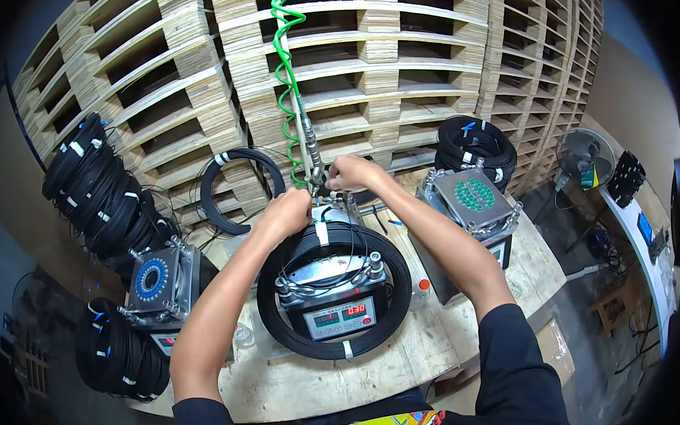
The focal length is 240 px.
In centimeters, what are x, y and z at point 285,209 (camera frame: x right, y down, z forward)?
(-8.8, -0.4, 37.2)

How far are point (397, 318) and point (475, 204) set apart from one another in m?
0.318

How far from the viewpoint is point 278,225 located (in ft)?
1.125

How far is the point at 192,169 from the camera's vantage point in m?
0.807

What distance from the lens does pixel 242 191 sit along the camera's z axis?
0.938 m

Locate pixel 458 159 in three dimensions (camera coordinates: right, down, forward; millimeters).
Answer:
(404, -179, 715)

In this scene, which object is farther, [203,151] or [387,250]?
[203,151]

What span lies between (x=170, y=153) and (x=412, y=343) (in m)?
1.022

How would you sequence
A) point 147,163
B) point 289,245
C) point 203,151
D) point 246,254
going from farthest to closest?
point 203,151
point 147,163
point 289,245
point 246,254

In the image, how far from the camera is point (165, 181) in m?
0.771

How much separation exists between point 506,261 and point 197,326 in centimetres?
72.5

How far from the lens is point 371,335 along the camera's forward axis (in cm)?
46.4

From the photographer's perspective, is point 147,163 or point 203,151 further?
point 203,151

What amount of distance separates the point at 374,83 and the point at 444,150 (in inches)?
13.69

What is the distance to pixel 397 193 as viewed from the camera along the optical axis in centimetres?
36.6

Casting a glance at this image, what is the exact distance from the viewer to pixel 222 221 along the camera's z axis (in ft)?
2.619

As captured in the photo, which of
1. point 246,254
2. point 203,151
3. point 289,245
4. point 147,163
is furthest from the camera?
point 203,151

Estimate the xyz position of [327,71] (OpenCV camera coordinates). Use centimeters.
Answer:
(-3.6, -46.0, 67.0)

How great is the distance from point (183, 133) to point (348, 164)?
2.235ft

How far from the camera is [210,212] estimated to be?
2.532ft

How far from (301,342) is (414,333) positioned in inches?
12.61

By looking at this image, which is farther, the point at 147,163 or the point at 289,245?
the point at 147,163

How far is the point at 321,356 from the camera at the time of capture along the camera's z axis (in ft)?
1.450
